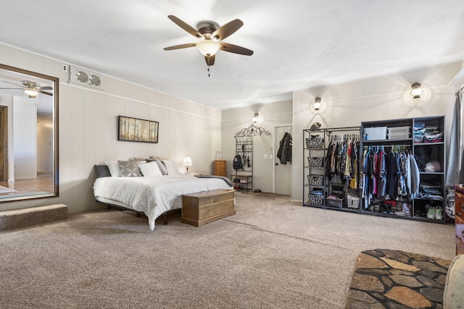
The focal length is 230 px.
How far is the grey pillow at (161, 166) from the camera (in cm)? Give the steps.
Edges: (156, 158), (166, 175)
Physical span ≈ 42.7 cm
Span in pixels = sqrt((166 - 156)^2 + (175 - 158)^2) = 20 px
Distance from the camera = focal length * physical span / span in pixels = 230 * 42.7 / 20 = 491.1 cm
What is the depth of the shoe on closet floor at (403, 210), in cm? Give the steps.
Edges: (394, 213), (410, 213)
Physical span ≈ 29.1 cm
Span in pixels = 410 - 394 = 16 px
Distance from the camera = focal length * physical span / span in pixels = 230 * 29.1 / 16 = 418.3 cm
